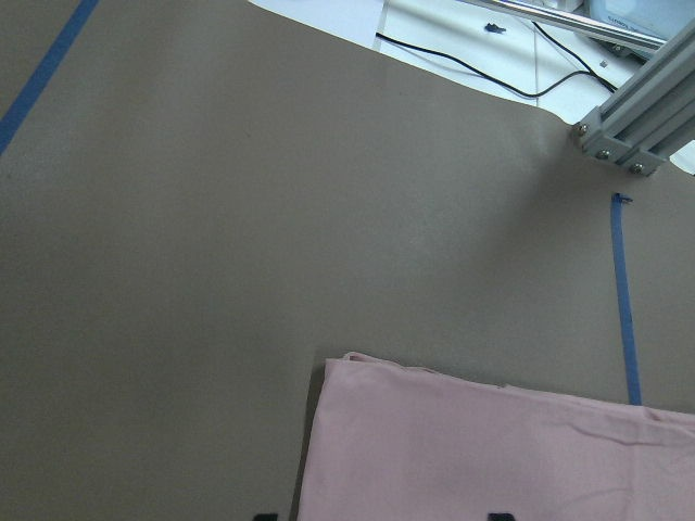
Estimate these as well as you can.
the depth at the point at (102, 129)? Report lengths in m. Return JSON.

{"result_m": 0.289}

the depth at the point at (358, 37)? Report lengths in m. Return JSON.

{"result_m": 0.539}

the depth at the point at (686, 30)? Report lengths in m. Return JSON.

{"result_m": 0.325}

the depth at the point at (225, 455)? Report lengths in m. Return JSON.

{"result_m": 0.237}

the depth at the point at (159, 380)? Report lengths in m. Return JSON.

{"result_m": 0.242}

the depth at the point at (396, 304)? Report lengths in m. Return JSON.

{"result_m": 0.299}

